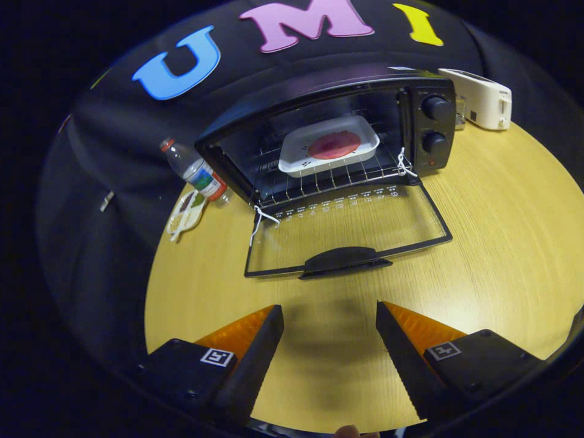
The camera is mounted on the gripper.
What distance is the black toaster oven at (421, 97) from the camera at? Approximately 0.148 meters.
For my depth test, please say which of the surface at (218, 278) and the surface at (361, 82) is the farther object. The surface at (218, 278).
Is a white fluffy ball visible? No.
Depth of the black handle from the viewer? Approximately 0.216 meters.
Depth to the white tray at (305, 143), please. Approximately 0.308 meters.
